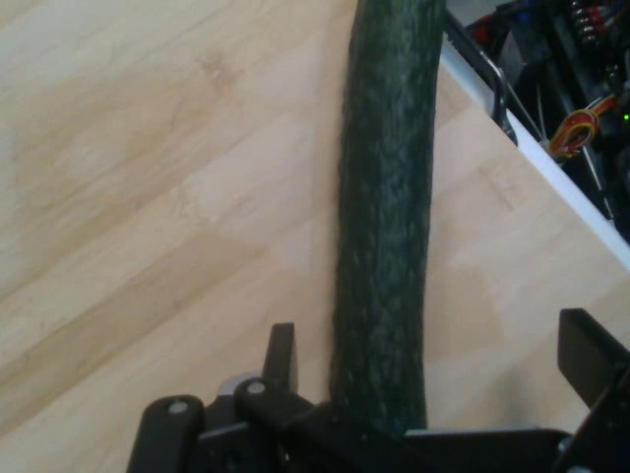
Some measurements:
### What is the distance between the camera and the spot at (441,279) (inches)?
9.4 inches

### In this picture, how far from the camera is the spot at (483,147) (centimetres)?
25.5 centimetres

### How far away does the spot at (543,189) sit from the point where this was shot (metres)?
0.249 metres

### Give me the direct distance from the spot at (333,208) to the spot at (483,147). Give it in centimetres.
7.0 centimetres

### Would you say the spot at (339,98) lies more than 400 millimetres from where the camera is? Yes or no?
no

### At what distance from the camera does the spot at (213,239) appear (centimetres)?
24.7 centimetres

